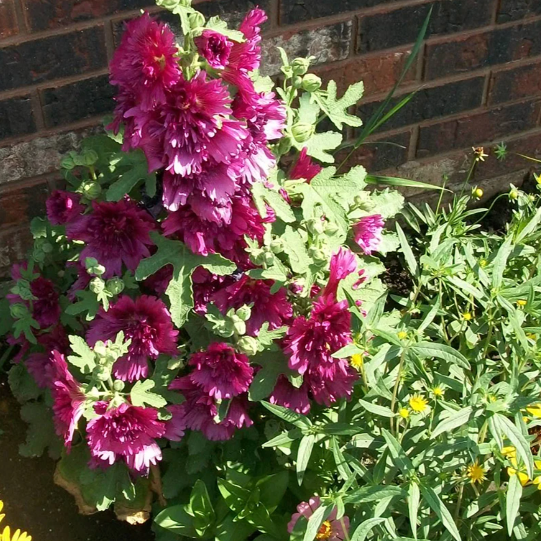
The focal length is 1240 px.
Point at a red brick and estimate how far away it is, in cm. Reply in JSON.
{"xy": [369, 72], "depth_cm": 190.3}
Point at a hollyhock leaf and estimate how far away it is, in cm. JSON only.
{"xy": [181, 273], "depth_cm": 146.7}
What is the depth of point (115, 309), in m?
1.494
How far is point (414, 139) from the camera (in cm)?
203.5
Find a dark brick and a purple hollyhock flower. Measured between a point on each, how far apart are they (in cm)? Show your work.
Dark brick: pixel (431, 102), depth ≈ 200.0 cm
Purple hollyhock flower: pixel (146, 61), depth ≈ 135.0 cm
Difference across the image ≈ 39.7 cm
Depth difference = 200.0 − 135.0 = 65.0 cm
Straight-line distance = √(difference across the image² + depth difference²) = √(39.7² + 65.0²) = 76.2 cm
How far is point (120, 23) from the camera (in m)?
1.696
